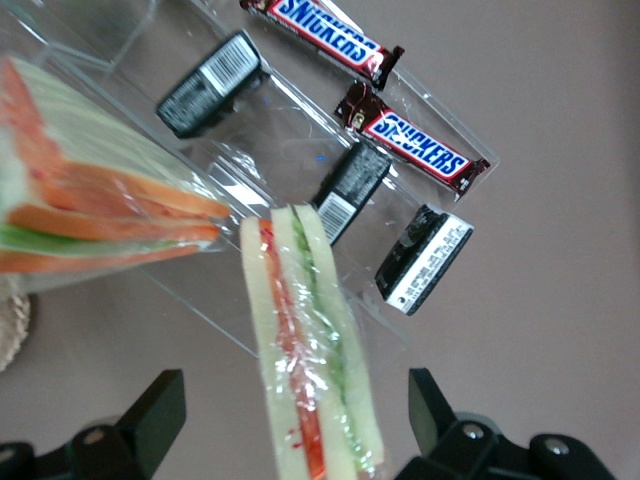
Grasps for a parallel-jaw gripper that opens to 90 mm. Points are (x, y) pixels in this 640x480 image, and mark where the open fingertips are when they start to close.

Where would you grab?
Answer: [[192, 62], [247, 121]]

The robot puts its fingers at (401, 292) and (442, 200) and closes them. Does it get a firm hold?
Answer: No

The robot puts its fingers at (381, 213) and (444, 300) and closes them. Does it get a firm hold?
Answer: Yes

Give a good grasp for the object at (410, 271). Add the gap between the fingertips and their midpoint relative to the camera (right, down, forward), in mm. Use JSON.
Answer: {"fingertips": [[384, 228], [444, 281]], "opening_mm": 62, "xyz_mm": [67, 11, 286]}

